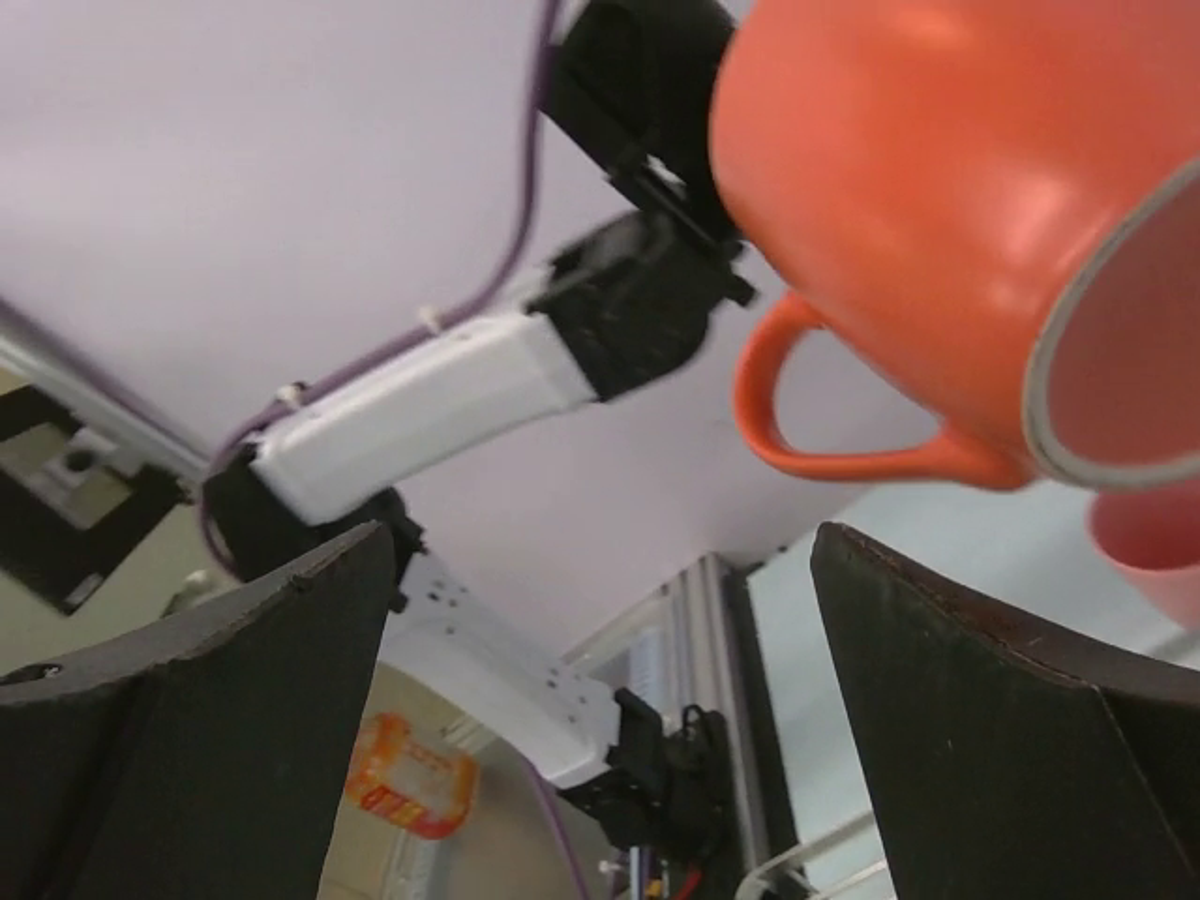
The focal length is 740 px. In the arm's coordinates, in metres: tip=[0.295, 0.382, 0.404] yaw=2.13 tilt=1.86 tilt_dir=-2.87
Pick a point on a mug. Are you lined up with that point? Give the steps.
Mug: at (900, 169)
Going straight down, the gripper lands: below the picture
Gap right in the picture: about 0.083 m
Gap up in the picture: about -0.006 m (measured parallel to the ground, though from here the point appears above the landing spot)
Picture right, in the arm's axes = (cos(yaw), sin(yaw)) = (cos(2.13), sin(2.13)) = (-0.531, 0.848)
Picture up, in the arm's axes = (-sin(yaw), cos(yaw)) = (-0.848, -0.531)
Move = gap right * picture right + gap up * picture up = 0.083 * (-0.531, 0.848) + (-0.006) * (-0.848, -0.531) = (-0.039, 0.074) m
Target = tip + move = (0.295, 0.382) + (-0.039, 0.074) = (0.256, 0.456) m
Distance to move = sqrt((-0.039)^2 + 0.074^2) = 0.084 m
Lined up (within 0.02 m)? 0.084 >= 0.02, so no
